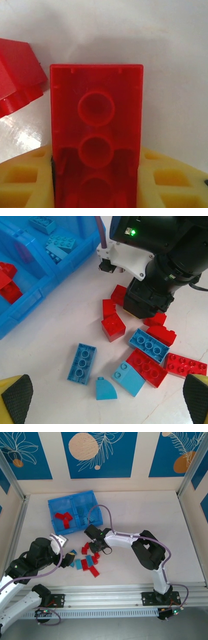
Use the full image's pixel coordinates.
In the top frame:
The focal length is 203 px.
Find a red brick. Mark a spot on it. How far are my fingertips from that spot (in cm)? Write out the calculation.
Where the fingertips would meet: pixel (95, 156), depth ≈ 9.4 cm
Red brick: pixel (96, 114), depth ≈ 7.2 cm
Ahead = object depth − fingertip depth = 7.2 − 9.4 = -2.2 cm
Right of the fingertips ≈ 0.0 cm
Down from the fingertips ≈ -2.3 cm
Straight-line distance = √(ahead² + right² + down²) = √((-2.2)² + 0.0² + (-2.3)²) = 3.2 cm
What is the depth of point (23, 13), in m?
0.091
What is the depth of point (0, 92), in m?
0.064
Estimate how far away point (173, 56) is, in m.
0.088
